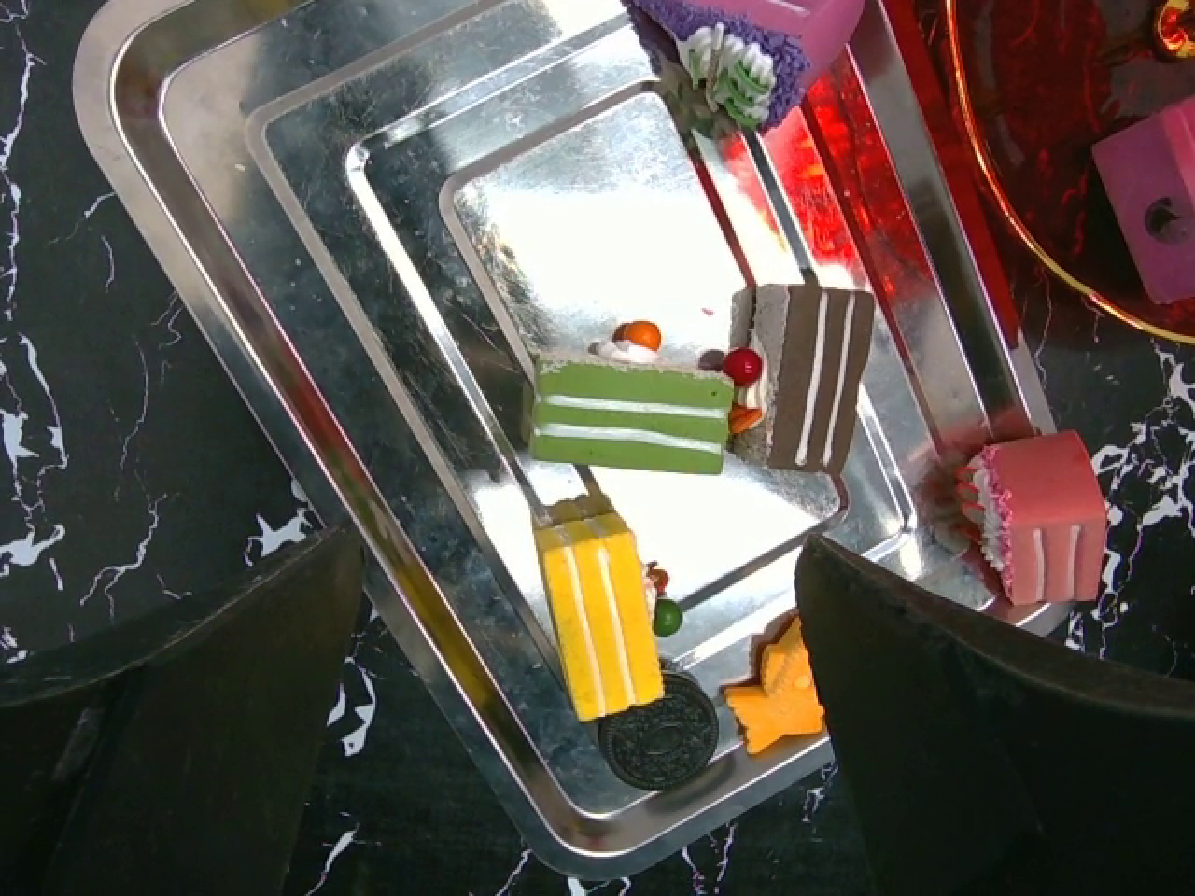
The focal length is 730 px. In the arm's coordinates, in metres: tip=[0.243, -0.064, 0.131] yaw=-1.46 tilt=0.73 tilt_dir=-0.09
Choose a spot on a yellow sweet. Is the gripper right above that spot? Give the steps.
Yellow sweet: pixel (590, 568)
Spot straight below the gripper: (523, 453)
Gap right in the picture: about 0.019 m
Gap up in the picture: about -0.034 m
Picture right, in the arm's axes = (cos(yaw), sin(yaw)) = (cos(-1.46), sin(-1.46)) = (0.111, -0.994)
Picture up, in the arm's axes = (-sin(yaw), cos(yaw)) = (0.994, 0.111)
Move = gap right * picture right + gap up * picture up = 0.019 * (0.111, -0.994) + (-0.034) * (0.994, 0.111) = (-0.032, -0.023) m
New position = tip + move = (0.243, -0.064) + (-0.032, -0.023) = (0.211, -0.087) m
Length of the move = sqrt((-0.032)^2 + (-0.023)^2) = 0.039 m
Lined up (within 0.02 m)? 0.039 >= 0.02, so no
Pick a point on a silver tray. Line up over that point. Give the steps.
Silver tray: pixel (393, 196)
Spot straight below the gripper: (523, 453)
Gap right in the picture: about -0.043 m
Gap up in the picture: about 0.087 m
Picture right, in the arm's axes = (cos(yaw), sin(yaw)) = (cos(-1.46), sin(-1.46)) = (0.111, -0.994)
Picture up, in the arm's axes = (-sin(yaw), cos(yaw)) = (0.994, 0.111)
Move = gap right * picture right + gap up * picture up = -0.043 * (0.111, -0.994) + 0.087 * (0.994, 0.111) = (0.082, 0.052) m
New position = tip + move = (0.243, -0.064) + (0.082, 0.052) = (0.325, -0.012) m
Length of the move = sqrt(0.082^2 + 0.052^2) = 0.097 m
Lined up before moving (within 0.02 m)? 0.097 >= 0.02, so no
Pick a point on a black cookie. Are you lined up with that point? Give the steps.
Black cookie: pixel (658, 745)
Spot straight below the gripper: (523, 453)
Gap right in the picture: about 0.050 m
Gap up in the picture: about -0.113 m
Picture right, in the arm's axes = (cos(yaw), sin(yaw)) = (cos(-1.46), sin(-1.46)) = (0.111, -0.994)
Picture up, in the arm's axes = (-sin(yaw), cos(yaw)) = (0.994, 0.111)
Move = gap right * picture right + gap up * picture up = 0.050 * (0.111, -0.994) + (-0.113) * (0.994, 0.111) = (-0.107, -0.062) m
New position = tip + move = (0.243, -0.064) + (-0.107, -0.062) = (0.136, -0.126) m
Length of the move = sqrt((-0.107)^2 + (-0.062)^2) = 0.124 m
Lined up (within 0.02 m)? 0.124 >= 0.02, so no
